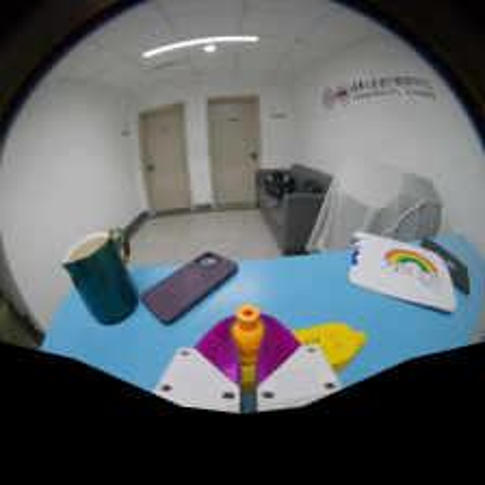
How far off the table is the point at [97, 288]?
approximately 69 mm
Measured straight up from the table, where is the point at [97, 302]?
approximately 51 mm
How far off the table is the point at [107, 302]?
approximately 45 mm
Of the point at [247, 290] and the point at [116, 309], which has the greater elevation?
the point at [116, 309]
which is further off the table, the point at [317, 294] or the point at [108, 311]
the point at [108, 311]
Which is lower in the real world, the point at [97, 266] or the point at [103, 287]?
the point at [103, 287]
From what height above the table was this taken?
approximately 203 mm
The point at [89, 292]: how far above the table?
approximately 68 mm
